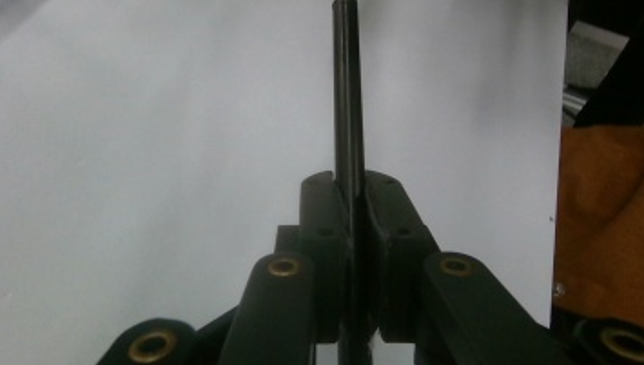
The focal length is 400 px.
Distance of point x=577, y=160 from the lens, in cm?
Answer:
Roughly 30.0 cm.
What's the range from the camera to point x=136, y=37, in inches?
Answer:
Estimated at 8.5 in.
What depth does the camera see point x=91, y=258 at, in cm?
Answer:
I'd estimate 15.4 cm.
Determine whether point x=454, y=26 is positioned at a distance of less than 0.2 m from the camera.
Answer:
No
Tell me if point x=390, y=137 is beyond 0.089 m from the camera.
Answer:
Yes
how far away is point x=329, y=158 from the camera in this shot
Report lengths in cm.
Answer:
Somewhere near 19.8 cm.
